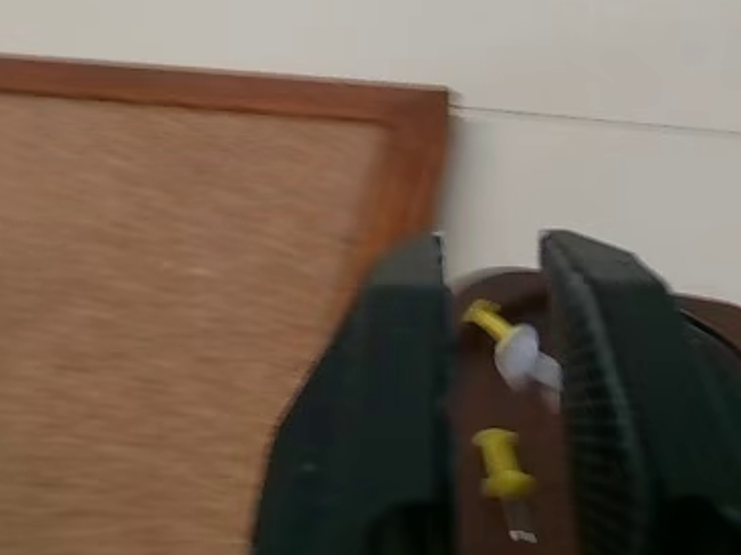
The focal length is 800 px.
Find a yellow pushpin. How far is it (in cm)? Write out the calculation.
Pixel: (517, 358)
Opposite edges: (497, 366), (538, 337)
Span in pixels = √((538 - 497)² + (366 - 337)²) = 50 px
True span ≈ 1.2 cm
Depth = focal length · true span / span in pixels = 800 · 1.2 / 50 = 19.2 cm
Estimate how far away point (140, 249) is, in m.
0.21
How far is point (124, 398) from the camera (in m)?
0.18
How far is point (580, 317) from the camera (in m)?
0.08
